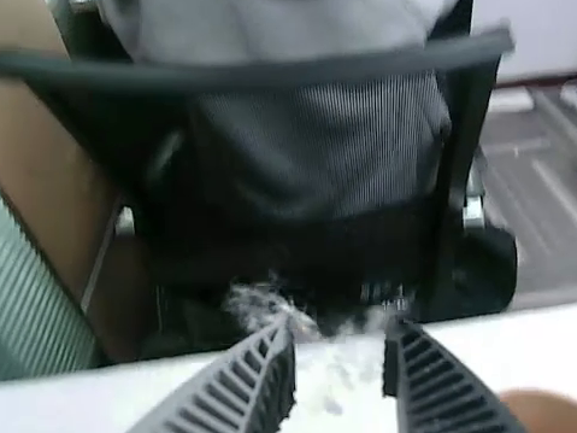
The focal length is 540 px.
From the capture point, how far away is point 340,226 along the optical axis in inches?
27.56

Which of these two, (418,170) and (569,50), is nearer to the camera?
(418,170)

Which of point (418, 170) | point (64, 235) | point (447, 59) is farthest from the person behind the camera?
point (64, 235)

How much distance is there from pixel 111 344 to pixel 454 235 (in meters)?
0.77

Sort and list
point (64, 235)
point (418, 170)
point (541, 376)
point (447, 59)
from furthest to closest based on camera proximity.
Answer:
1. point (64, 235)
2. point (418, 170)
3. point (447, 59)
4. point (541, 376)

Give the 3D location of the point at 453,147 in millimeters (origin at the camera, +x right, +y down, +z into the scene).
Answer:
(186, -77, 604)

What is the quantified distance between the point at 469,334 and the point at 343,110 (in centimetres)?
26.9

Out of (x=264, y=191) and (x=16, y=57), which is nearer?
(x=16, y=57)

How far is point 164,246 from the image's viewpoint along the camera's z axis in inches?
29.47

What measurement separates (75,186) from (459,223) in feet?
2.50

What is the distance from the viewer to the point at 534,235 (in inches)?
56.36

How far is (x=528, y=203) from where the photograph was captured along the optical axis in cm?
152.7

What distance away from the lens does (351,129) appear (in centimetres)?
59.0

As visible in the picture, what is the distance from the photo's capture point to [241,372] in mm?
107

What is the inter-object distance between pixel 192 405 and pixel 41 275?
0.94 m

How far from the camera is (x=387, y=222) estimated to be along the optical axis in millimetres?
700

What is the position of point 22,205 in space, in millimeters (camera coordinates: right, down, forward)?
(-432, -17, 926)

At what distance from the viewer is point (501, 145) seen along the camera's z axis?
5.722 ft

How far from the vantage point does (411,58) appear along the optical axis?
0.48 m

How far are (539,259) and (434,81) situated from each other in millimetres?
991

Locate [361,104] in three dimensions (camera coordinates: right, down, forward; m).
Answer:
(0.077, -0.117, 0.568)

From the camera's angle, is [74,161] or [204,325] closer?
[204,325]

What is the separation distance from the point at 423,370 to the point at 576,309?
1.231ft
